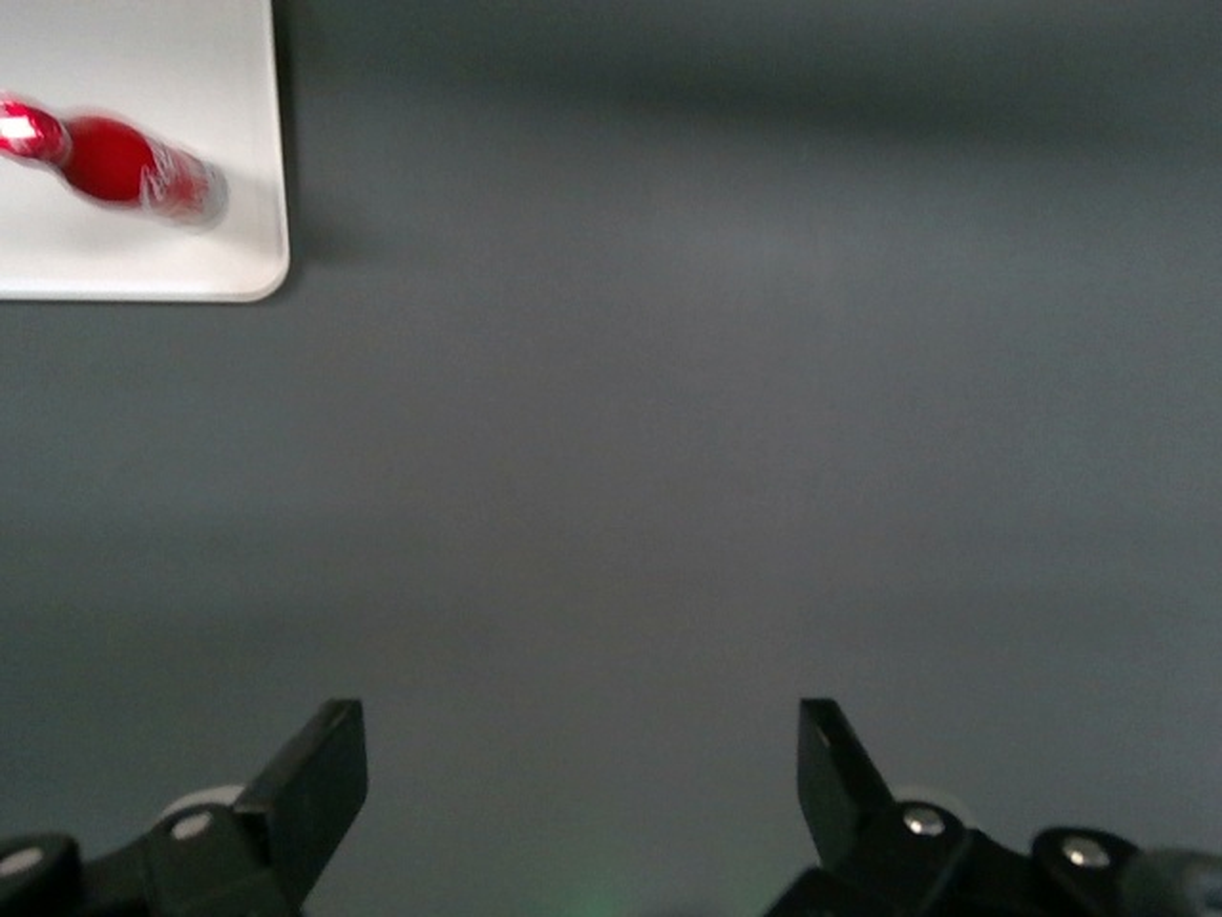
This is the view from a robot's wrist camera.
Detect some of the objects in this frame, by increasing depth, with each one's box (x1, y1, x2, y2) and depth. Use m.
red bottle: [0, 99, 227, 224], 0.417 m
white tray: [0, 0, 288, 302], 0.517 m

